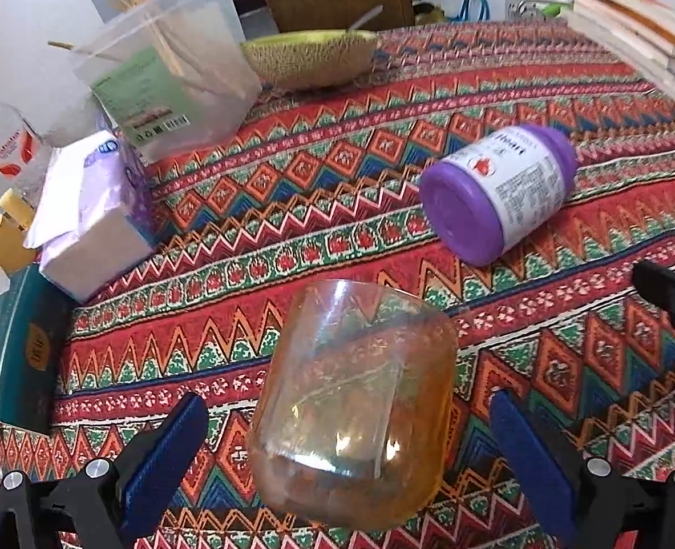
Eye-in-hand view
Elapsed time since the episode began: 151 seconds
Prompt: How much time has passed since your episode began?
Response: 151 seconds have passed since the episode began.

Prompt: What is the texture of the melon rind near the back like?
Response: The rind has a rough, netted texture.

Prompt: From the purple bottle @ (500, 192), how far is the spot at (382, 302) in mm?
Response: Around 87 millimetres

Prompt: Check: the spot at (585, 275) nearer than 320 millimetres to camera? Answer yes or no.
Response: Yes

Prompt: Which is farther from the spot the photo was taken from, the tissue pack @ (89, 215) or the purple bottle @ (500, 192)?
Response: The tissue pack

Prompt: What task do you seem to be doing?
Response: Reaching for the amber glass

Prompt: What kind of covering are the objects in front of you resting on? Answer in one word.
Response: Tablecloth

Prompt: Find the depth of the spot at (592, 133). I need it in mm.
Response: Around 243 millimetres

